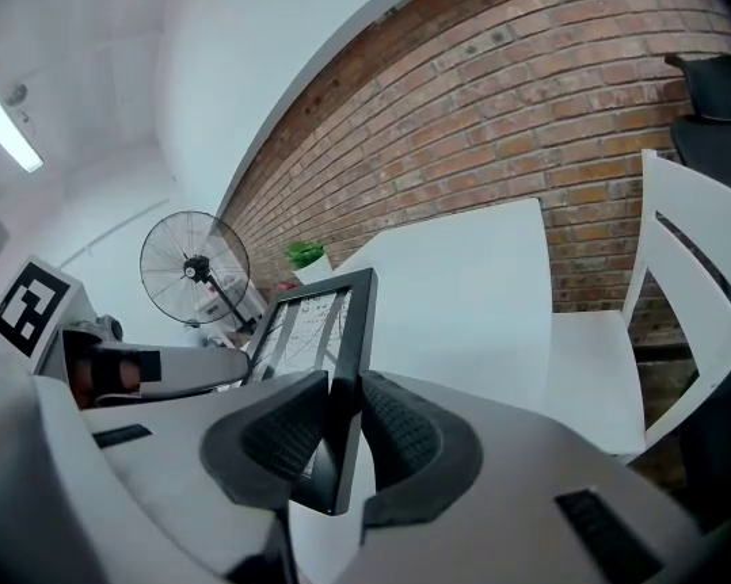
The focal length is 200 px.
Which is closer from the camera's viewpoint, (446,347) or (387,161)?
(446,347)

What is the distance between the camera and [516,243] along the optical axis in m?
0.35

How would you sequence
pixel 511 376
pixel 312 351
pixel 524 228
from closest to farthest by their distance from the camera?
pixel 312 351 < pixel 511 376 < pixel 524 228

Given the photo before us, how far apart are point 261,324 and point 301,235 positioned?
1.19 m

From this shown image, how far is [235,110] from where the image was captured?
673 mm

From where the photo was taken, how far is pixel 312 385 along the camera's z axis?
0.10m

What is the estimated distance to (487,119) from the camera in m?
0.42

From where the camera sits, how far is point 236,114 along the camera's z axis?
2.257ft

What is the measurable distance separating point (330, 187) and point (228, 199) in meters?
1.19

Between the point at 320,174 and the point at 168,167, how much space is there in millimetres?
2865

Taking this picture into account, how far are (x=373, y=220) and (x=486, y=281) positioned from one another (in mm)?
646

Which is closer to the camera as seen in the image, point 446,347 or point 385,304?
point 446,347

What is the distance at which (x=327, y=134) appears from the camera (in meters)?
0.70

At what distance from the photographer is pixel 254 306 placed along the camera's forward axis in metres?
2.31

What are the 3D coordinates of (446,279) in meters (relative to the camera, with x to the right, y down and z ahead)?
(0.148, -0.021, 0.363)

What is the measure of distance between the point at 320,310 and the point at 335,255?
105.5cm

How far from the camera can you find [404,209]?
2.455 feet

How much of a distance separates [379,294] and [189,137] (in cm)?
206.3

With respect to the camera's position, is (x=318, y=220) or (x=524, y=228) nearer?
(x=524, y=228)

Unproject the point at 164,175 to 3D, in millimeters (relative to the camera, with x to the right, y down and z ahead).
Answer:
(-2697, -1537, 1758)

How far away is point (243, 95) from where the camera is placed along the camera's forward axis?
0.59m

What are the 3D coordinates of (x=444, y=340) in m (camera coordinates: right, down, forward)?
(0.101, 0.063, 0.258)

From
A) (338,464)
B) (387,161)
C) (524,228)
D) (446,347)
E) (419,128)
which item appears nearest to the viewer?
(338,464)
